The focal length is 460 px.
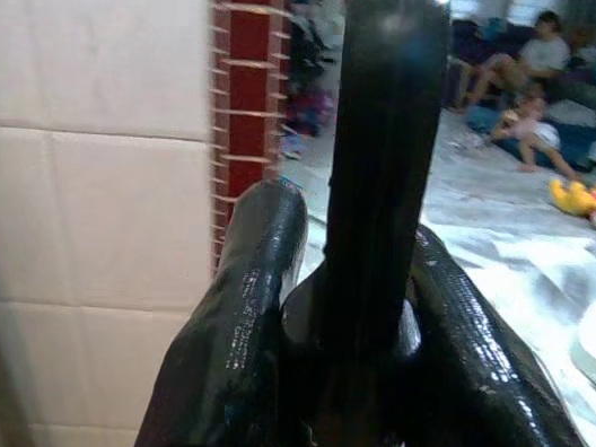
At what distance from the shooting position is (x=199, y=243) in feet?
1.784

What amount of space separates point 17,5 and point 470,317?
0.508 m

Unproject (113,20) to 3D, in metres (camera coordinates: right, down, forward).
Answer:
(-0.173, -0.190, 0.430)

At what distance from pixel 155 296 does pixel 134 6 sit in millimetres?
334

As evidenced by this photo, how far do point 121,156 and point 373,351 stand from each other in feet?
1.596

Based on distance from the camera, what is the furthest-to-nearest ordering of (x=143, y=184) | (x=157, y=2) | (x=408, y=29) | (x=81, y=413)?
(x=81, y=413) → (x=143, y=184) → (x=157, y=2) → (x=408, y=29)

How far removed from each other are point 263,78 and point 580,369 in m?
1.250

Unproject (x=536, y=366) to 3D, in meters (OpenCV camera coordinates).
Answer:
(0.030, 0.018, 0.057)

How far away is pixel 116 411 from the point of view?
2.255 ft

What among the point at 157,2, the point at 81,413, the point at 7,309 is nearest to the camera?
the point at 157,2

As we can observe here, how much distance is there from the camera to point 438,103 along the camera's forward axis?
60 millimetres

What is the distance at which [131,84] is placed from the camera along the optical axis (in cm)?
45.8

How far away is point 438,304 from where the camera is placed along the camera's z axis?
65 mm

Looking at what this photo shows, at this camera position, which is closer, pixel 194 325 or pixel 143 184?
pixel 194 325

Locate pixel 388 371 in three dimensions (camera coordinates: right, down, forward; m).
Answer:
(0.012, 0.020, 0.062)

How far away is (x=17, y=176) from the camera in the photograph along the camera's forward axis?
0.509 meters

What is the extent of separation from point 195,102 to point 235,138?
5.3cm

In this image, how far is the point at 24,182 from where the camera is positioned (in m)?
0.512

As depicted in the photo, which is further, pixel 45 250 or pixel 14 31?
pixel 45 250

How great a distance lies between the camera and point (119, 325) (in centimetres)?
60.6

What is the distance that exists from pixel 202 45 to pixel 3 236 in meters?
0.333

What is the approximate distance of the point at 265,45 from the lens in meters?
0.436

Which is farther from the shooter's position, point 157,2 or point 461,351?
point 157,2
